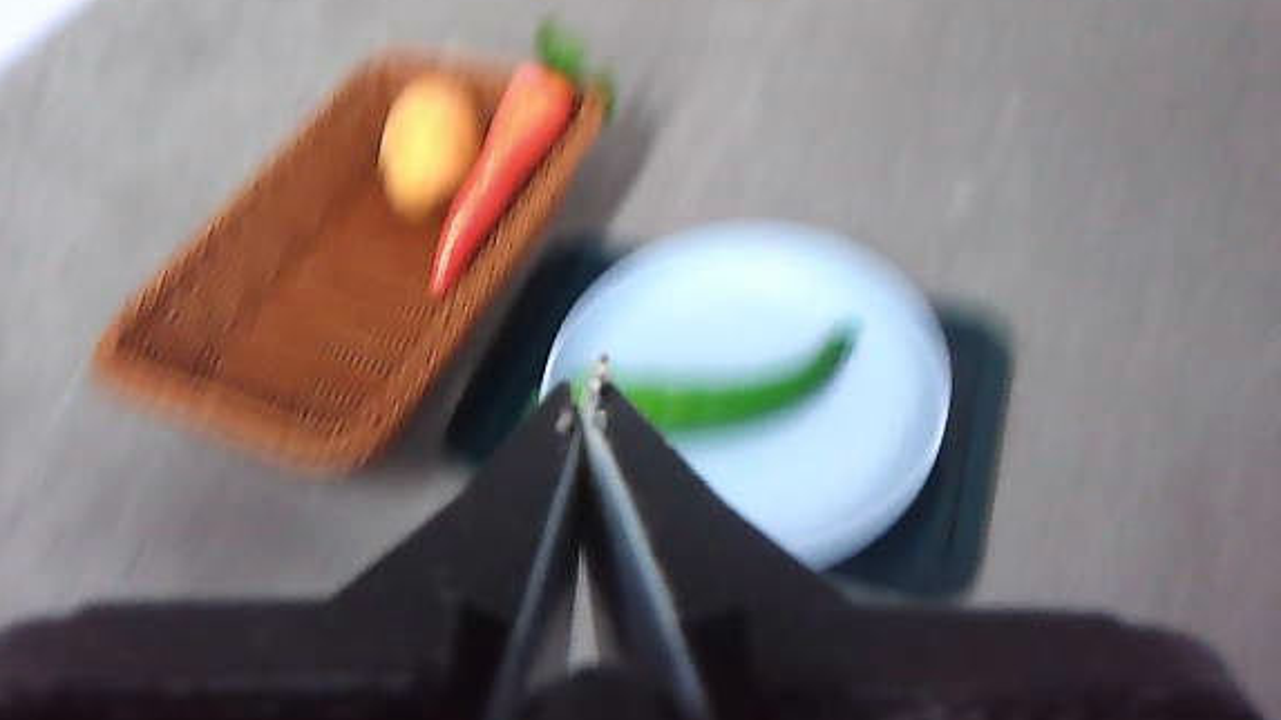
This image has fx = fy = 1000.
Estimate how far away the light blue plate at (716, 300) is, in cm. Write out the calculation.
Actual size ≈ 19.5 cm
Opposite edges: (619, 264), (928, 466)
Apparent size = sqrt((928 - 619)^2 + (466 - 264)^2) = 369 px
Depth = focal length * actual size / apparent size = 1000 * 19.5 / 369 = 52.8 cm
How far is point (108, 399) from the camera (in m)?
0.602
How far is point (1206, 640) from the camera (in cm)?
39.9
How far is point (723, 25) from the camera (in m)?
0.758
